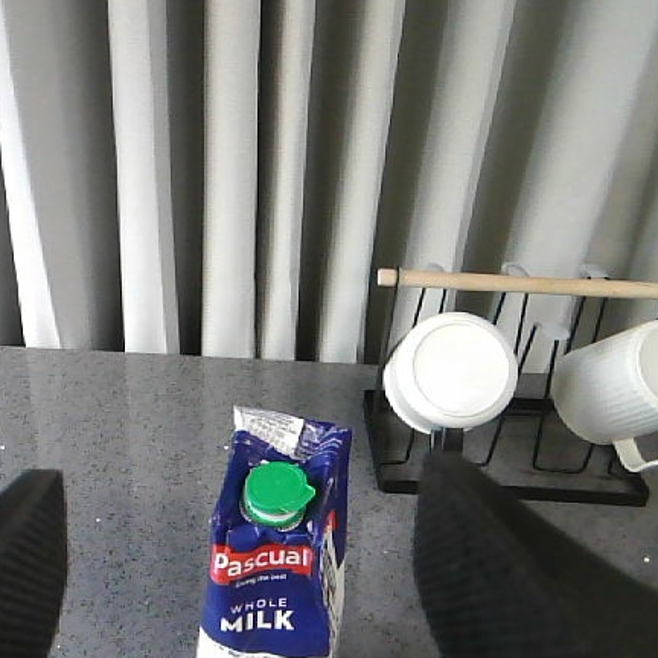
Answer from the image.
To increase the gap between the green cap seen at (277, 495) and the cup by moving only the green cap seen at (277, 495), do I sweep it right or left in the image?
left
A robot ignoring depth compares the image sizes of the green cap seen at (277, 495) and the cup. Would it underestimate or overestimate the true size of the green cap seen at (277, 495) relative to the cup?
overestimate
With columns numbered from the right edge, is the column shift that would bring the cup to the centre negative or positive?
positive
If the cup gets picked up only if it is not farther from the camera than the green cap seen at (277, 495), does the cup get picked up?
no
